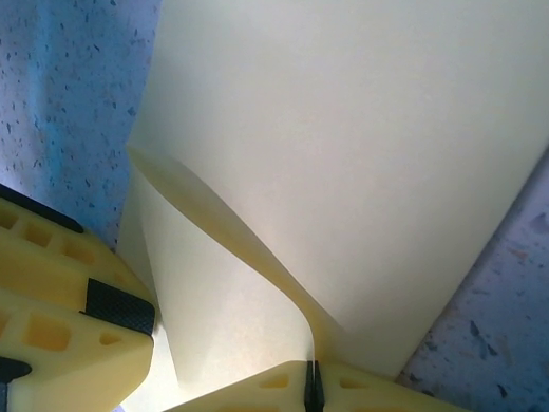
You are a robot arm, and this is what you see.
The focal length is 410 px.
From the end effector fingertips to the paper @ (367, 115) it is 2.3 in.
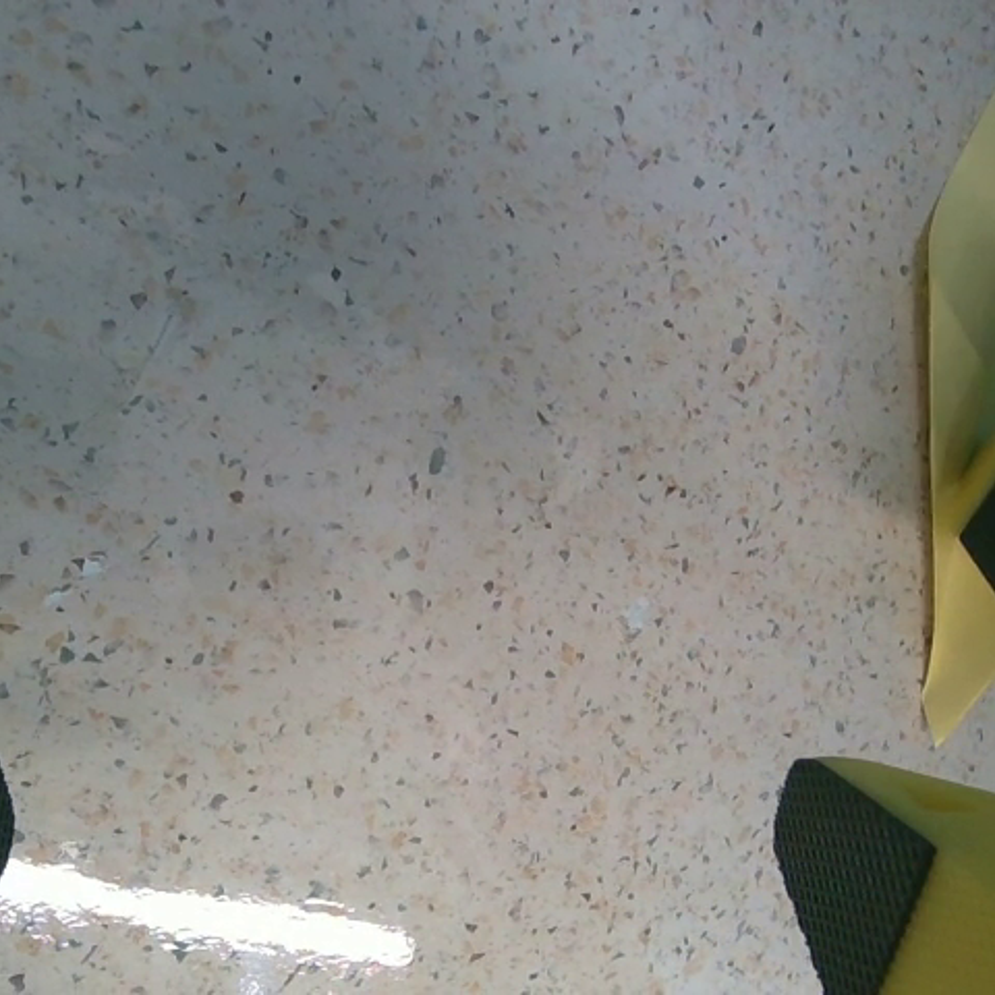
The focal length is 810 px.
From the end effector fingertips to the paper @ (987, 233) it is 9.5 in.
